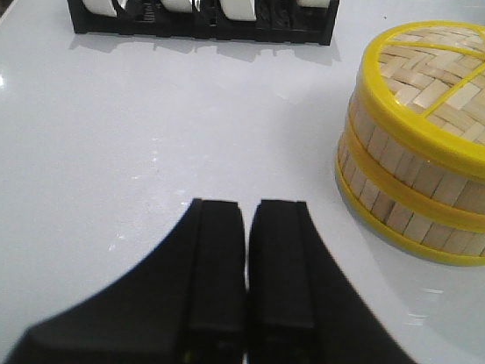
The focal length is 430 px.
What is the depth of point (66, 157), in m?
0.487
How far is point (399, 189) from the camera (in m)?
0.390
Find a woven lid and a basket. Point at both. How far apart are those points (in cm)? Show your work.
Woven lid: pixel (443, 87), depth ≈ 36.6 cm
Basket: pixel (431, 161), depth ≈ 34.8 cm
Difference in the image plane ≈ 6.4 cm
Depth difference = 36.6 − 34.8 = 1.8 cm
Total distance = √(difference in the image plane² + depth difference²) = √(6.4² + 1.8²) = 6.6 cm
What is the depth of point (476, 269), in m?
0.415
